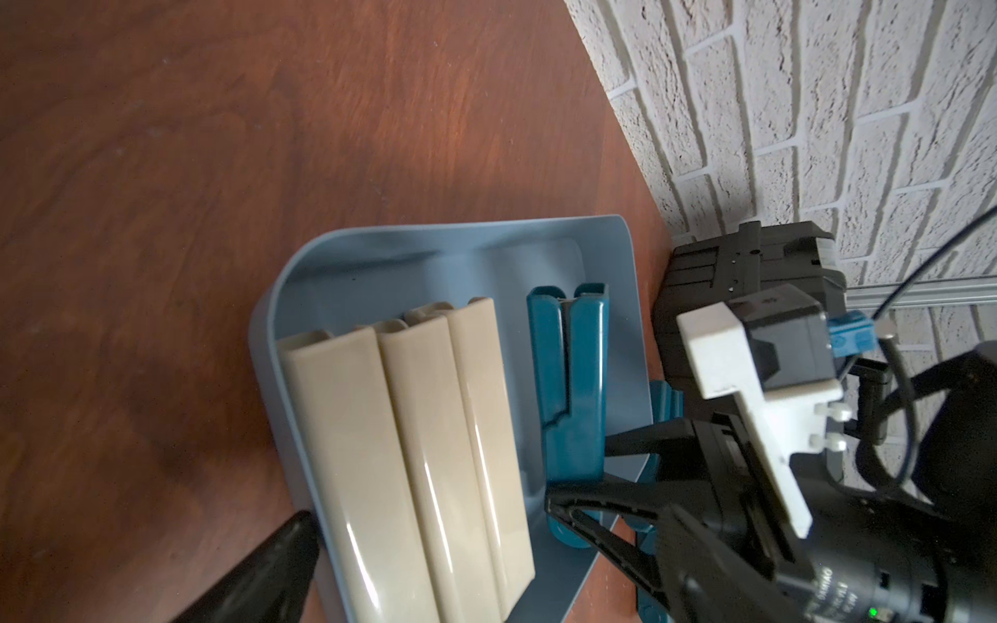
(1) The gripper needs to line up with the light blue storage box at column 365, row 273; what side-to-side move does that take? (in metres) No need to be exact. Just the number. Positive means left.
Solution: +0.05
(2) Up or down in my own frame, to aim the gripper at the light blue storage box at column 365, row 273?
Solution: up
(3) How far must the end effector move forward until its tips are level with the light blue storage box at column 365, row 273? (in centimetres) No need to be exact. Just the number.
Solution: 8
